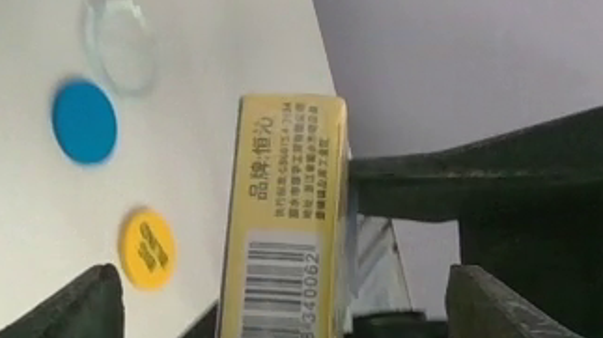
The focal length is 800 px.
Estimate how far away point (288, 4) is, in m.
0.747
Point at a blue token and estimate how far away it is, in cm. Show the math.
Pixel: (83, 109)
Endpoints: (84, 81), (84, 163)
Size in the image = 163 - 81 = 82 px
Actual size ≈ 4.9 cm
Distance = focal length * actual size / size in the image = 800 * 4.9 / 82 = 47.8 cm
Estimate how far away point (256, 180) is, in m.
0.150
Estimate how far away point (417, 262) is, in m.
0.909
